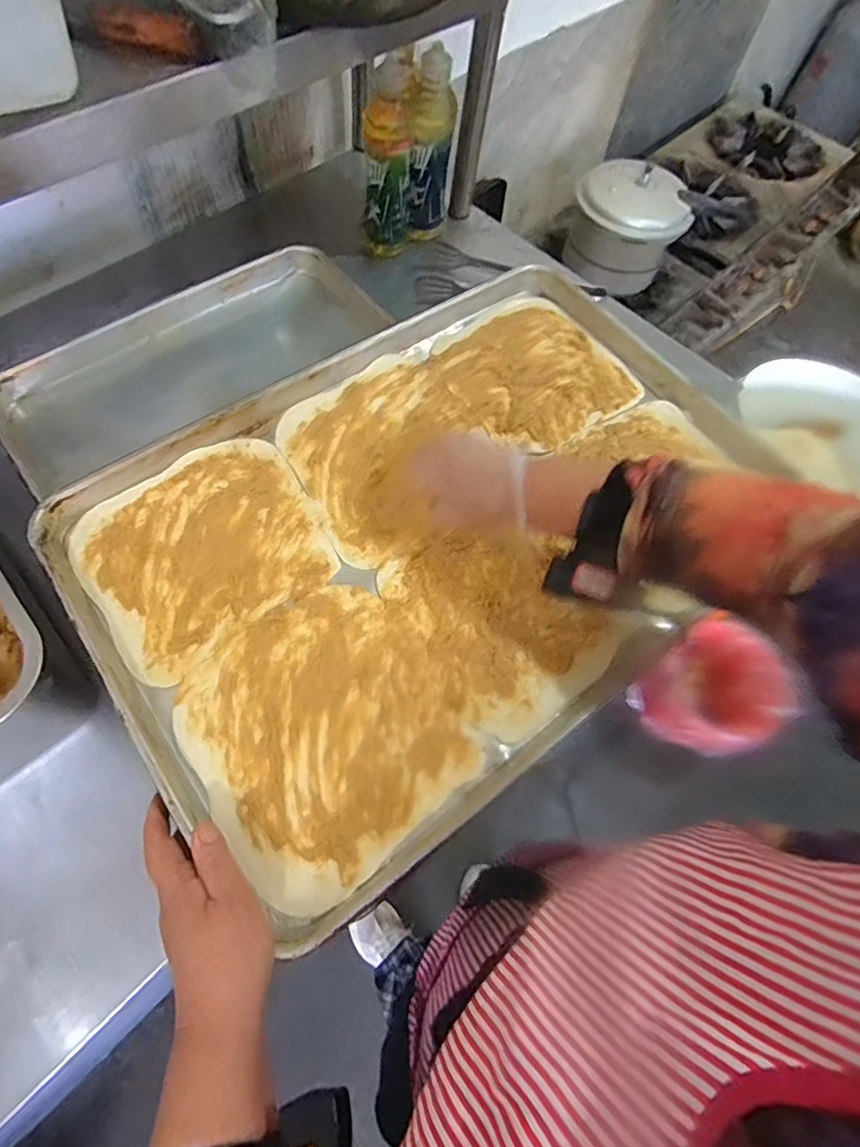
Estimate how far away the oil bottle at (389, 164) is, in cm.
77.2
